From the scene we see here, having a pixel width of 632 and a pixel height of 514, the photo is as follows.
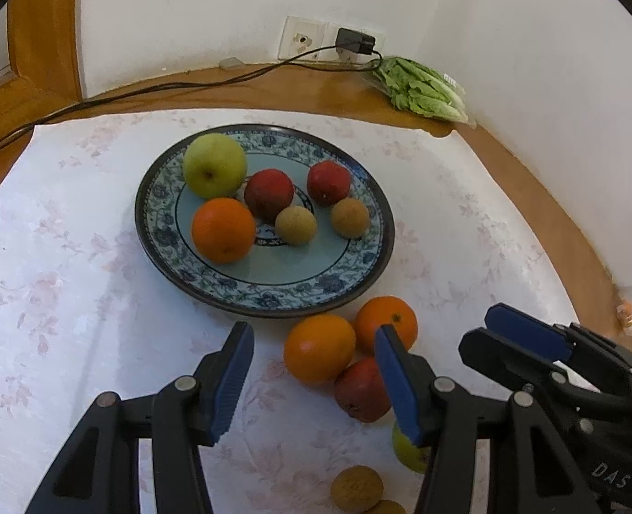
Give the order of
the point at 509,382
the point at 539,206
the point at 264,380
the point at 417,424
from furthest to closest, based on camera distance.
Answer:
the point at 539,206, the point at 264,380, the point at 509,382, the point at 417,424

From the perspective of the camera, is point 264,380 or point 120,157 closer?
point 264,380

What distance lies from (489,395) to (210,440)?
0.185 meters

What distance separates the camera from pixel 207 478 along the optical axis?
9.3cm

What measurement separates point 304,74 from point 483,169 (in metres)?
0.318

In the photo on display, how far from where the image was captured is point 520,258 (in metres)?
0.250

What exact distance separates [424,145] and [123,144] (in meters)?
0.348

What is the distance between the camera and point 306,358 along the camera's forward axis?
0.379ft

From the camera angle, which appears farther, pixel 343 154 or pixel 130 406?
pixel 343 154

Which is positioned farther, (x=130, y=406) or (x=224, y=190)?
(x=224, y=190)

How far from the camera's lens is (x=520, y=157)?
1.648 ft

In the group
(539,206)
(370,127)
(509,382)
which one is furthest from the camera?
(539,206)

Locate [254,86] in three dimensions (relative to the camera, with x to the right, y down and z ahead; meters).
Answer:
(-0.084, -0.234, 0.330)

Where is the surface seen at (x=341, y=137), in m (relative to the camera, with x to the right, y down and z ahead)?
(0.027, -0.129, 0.285)

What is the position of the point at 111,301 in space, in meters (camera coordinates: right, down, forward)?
(-0.114, 0.025, 0.126)

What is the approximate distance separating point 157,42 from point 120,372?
1.342 ft

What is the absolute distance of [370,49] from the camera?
414 mm

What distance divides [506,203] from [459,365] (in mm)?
253

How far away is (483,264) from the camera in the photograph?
0.226 m

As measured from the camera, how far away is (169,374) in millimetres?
117

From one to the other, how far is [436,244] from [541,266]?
169 mm

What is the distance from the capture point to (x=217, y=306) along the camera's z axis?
0.125 metres

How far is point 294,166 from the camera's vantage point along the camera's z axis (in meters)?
0.223
